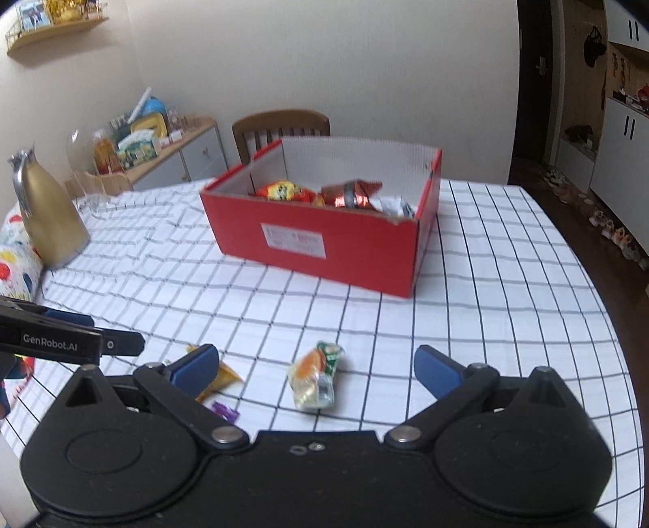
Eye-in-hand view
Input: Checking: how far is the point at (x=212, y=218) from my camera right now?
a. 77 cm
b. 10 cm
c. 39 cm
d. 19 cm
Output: c
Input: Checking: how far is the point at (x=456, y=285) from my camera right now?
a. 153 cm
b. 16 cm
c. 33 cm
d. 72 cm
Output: c
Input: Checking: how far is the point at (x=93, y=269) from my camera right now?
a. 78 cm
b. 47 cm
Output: b
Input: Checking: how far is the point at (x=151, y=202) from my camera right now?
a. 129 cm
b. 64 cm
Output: b
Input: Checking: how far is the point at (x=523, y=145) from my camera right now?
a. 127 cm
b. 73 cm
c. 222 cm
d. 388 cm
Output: c
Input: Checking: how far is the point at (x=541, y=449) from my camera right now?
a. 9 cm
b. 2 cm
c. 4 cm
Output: c
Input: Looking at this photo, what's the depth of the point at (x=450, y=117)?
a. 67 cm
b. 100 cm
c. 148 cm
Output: b
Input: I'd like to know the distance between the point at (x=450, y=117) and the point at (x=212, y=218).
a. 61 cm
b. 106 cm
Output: b
